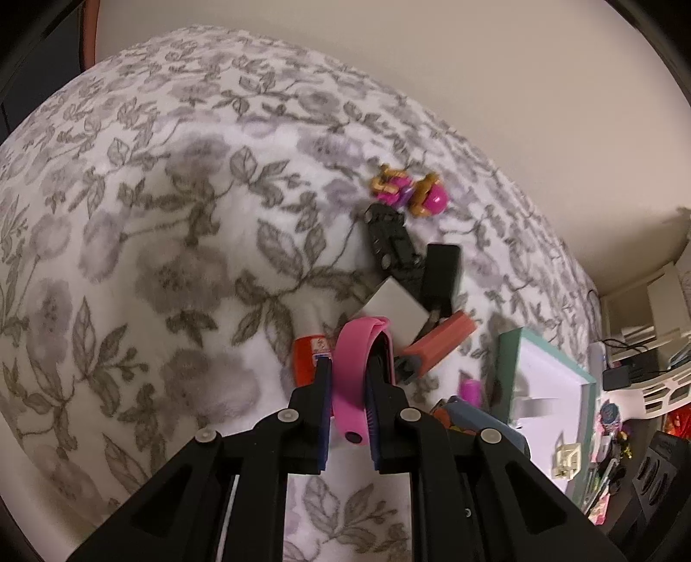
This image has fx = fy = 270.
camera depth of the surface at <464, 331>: 18 cm
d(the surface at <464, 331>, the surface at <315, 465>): 15 cm
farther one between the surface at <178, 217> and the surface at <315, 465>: the surface at <178, 217>
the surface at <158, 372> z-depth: 13 cm
